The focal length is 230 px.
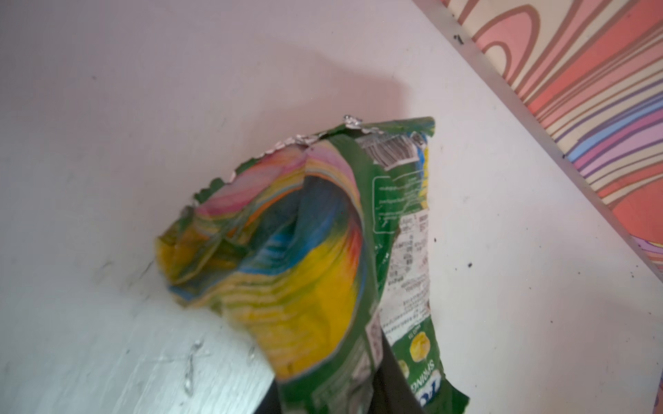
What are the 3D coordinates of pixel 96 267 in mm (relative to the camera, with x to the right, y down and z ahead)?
(-86, 22, 84)

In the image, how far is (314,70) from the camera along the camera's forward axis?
0.112 m

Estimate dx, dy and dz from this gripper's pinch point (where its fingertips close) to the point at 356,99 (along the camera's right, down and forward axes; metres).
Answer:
(0.013, -0.102, 0.028)

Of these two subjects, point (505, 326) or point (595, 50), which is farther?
point (505, 326)

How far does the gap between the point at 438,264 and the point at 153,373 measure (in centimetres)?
16.2

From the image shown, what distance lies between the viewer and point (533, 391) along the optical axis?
0.235m

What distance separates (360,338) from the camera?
0.061 metres

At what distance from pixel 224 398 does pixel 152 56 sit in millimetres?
138

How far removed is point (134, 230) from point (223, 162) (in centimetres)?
4.0

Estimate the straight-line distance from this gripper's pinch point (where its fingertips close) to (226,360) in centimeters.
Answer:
5.2

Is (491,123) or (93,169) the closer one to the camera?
(93,169)

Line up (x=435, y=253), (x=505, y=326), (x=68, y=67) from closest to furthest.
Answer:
(x=68, y=67) → (x=435, y=253) → (x=505, y=326)

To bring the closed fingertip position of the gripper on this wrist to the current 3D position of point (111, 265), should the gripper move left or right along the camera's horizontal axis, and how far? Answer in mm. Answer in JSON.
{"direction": "left", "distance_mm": 82}

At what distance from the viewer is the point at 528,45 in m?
0.175

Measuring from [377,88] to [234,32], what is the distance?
73 mm

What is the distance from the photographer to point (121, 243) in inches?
3.41

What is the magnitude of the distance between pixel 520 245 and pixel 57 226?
0.290m

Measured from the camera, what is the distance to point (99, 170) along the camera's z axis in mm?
82

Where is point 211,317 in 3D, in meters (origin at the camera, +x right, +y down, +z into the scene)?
(-0.053, 0.047, 0.101)

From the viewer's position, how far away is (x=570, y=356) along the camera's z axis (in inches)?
10.55

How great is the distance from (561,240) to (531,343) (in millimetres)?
102

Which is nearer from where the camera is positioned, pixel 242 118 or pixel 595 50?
pixel 242 118

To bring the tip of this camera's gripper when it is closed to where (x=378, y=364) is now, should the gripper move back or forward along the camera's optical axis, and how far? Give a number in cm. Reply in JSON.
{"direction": "back", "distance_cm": 3.1}

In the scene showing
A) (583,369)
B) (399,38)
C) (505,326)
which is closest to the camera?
(399,38)

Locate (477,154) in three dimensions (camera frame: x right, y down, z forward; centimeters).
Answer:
(10.6, -3.4, 17.1)

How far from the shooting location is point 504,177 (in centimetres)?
18.7

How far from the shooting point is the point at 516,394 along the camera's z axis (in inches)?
8.64
